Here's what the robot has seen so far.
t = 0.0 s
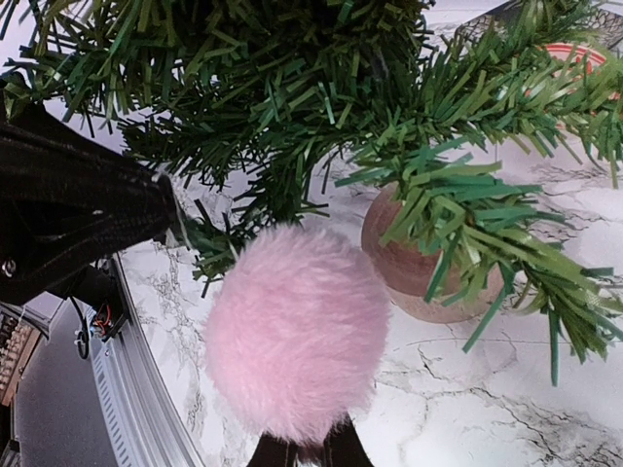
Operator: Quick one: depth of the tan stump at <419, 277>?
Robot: Roughly 0.196 m.
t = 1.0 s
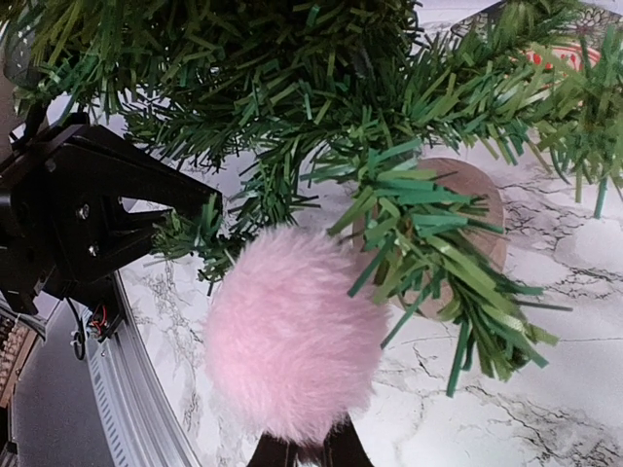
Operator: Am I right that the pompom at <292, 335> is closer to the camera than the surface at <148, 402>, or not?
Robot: Yes.
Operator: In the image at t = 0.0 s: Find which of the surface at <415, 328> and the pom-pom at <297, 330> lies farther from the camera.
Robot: The surface at <415, 328>.
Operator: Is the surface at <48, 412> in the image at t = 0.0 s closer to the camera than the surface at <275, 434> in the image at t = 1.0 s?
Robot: No.
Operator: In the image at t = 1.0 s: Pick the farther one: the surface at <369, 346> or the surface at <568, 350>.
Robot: The surface at <568, 350>.
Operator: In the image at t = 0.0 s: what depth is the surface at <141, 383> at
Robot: Roughly 0.345 m.
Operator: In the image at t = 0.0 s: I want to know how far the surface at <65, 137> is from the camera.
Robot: Roughly 0.075 m.
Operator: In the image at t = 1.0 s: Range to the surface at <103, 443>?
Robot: Roughly 0.316 m.
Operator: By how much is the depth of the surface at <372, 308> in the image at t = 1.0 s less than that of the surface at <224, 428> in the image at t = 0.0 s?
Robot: 0.182 m.
